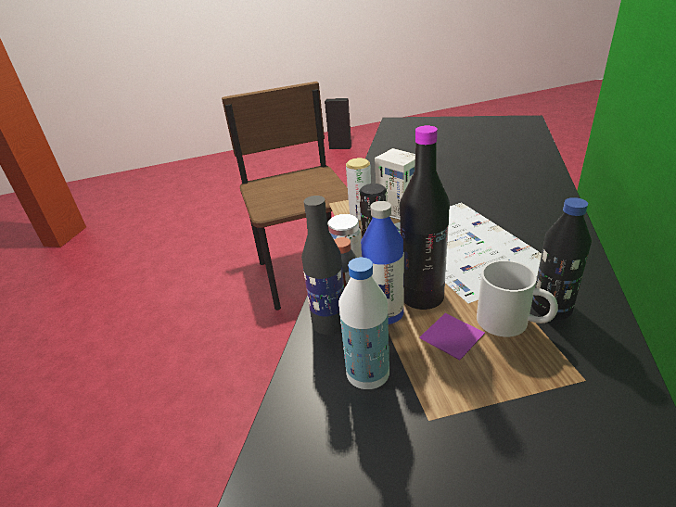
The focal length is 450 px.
Input: Roughly how far is the mug @ (509, 305) from pixel (522, 475) in the actual scene (cm)?
Output: 23.4
Input: whats closer to the camera the bottle @ (364, 327) or the mug @ (509, 305)
Output: bottle
Input: Along the optical axis, what's the offset from pixel (361, 278) to pixel (357, 163) (cm)?
Output: 41.9
